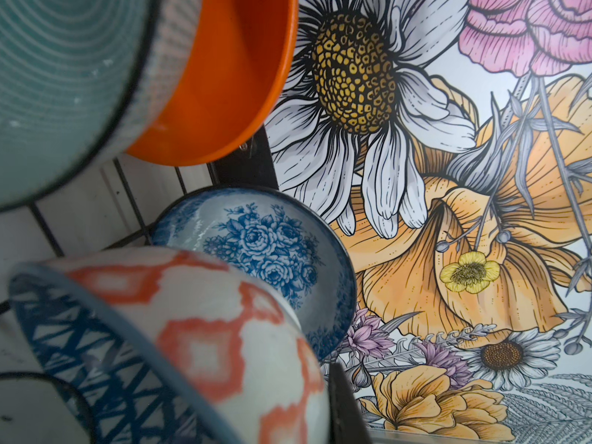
Q1. Moving right, would the patterned bowl near x=250, y=225 be retreating from the gripper?
A1. nope

Q2. Which side of the jaws is the orange bowl near x=220, y=105 on in the picture, left or right?
A2. left

Q3. Which vertical direction in the image is the patterned bowl near x=250, y=225 from the orange bowl near x=220, y=105? Answer up or down.
A3. down

